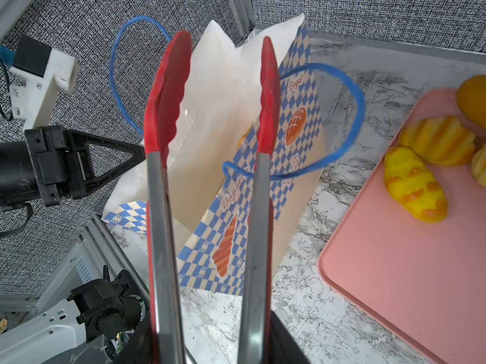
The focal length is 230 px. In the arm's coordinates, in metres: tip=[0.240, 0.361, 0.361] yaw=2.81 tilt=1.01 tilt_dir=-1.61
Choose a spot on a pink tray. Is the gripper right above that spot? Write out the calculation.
Pink tray: pixel (447, 281)
Where the gripper would land: (209, 323)
Offset right in the image ≈ 0.207 m
Offset up in the image ≈ 0.042 m
Image right, in the arm's axes = (cos(yaw), sin(yaw)) = (cos(2.81), sin(2.81)) = (-0.946, 0.326)
Image up, in the arm's axes = (-sin(yaw), cos(yaw)) = (-0.326, -0.946)
Move = offset right × image right + offset up × image up = 0.207 × (-0.946, 0.326) + 0.042 × (-0.326, -0.946) = (-0.210, 0.028) m
Target = tip + move = (0.240, 0.361) + (-0.210, 0.028) = (0.030, 0.389) m
Length of the move = √((-0.210)² + 0.028²) = 0.212 m
Lined up (within 0.02 m)? 0.212 ≥ 0.02, so no
